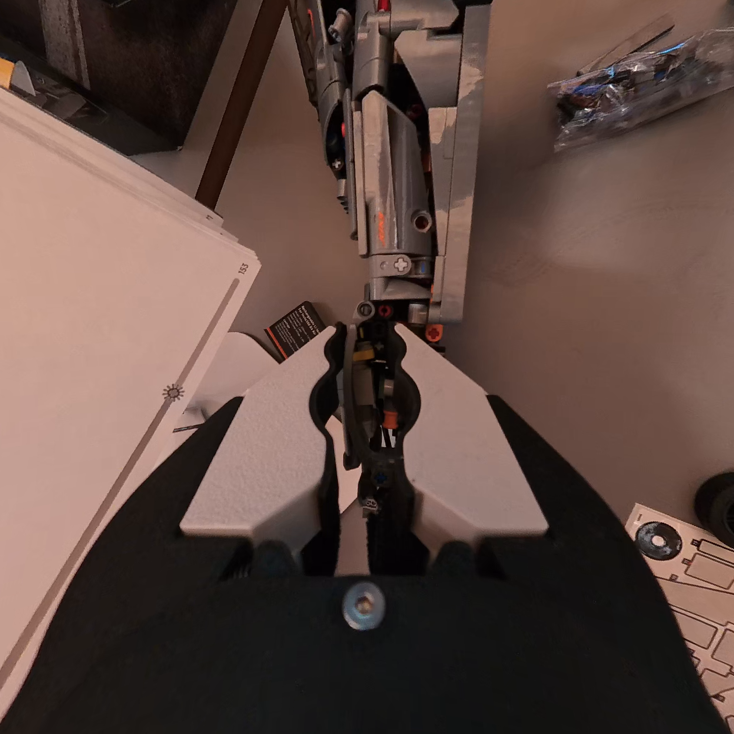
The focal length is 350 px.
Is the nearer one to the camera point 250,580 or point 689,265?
point 250,580

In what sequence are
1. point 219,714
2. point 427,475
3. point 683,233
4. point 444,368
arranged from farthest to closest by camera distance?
point 683,233 → point 444,368 → point 427,475 → point 219,714

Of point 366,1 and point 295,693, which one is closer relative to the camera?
point 295,693

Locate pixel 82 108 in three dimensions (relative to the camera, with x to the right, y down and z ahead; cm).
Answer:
(-18.3, -16.6, 22.3)

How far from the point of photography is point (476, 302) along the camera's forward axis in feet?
0.765

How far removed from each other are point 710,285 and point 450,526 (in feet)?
0.783

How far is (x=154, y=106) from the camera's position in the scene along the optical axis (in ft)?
0.796

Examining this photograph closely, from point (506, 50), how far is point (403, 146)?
167 mm

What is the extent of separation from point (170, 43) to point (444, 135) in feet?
0.776

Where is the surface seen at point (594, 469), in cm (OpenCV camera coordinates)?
(14.6, 6.6, 22.6)

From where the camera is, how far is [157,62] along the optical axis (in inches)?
9.00

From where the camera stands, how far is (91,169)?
123 millimetres

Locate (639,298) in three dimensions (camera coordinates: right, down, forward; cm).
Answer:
(16.4, -4.1, 20.9)

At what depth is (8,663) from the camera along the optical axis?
0.081 meters

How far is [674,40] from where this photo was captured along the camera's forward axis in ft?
0.629

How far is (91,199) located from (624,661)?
0.178 metres

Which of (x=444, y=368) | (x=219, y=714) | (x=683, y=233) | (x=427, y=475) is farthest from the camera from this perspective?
(x=683, y=233)

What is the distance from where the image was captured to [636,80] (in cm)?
18.6

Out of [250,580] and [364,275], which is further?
[364,275]

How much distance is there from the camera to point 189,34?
0.236 meters

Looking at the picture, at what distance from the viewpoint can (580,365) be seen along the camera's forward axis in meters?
0.221

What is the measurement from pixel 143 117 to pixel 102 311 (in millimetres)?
209

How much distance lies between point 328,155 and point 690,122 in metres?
0.205
